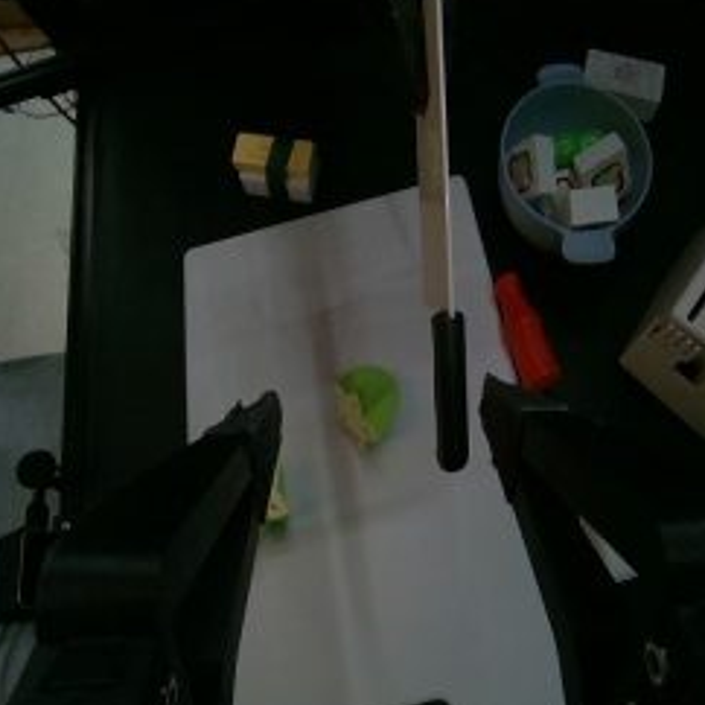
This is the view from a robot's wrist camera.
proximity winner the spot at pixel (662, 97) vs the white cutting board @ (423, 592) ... The white cutting board @ (423, 592).
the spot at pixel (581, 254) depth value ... 346 millimetres.
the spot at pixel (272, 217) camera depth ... 455 millimetres.
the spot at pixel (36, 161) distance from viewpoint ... 1471 millimetres.
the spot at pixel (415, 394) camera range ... 385 millimetres.
